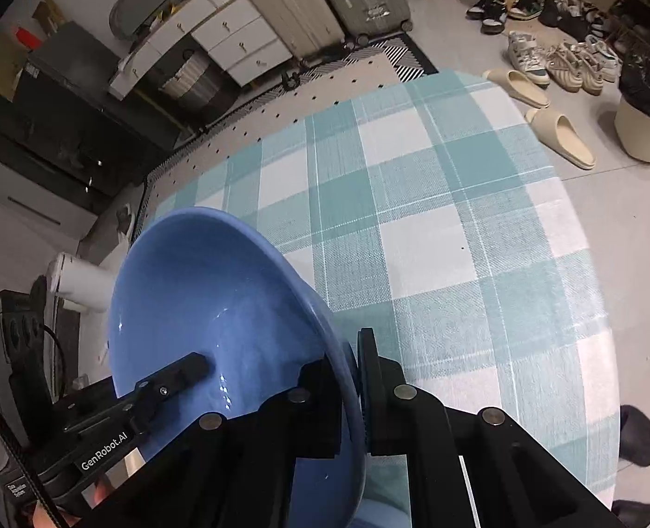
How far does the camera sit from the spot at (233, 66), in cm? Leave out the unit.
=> 122.1
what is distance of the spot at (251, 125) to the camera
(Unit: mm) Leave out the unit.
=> 1287
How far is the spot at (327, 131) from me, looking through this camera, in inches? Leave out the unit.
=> 13.9
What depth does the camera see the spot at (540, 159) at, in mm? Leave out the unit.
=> 210
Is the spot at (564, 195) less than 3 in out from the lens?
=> No
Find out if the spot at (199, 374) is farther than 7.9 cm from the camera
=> Yes
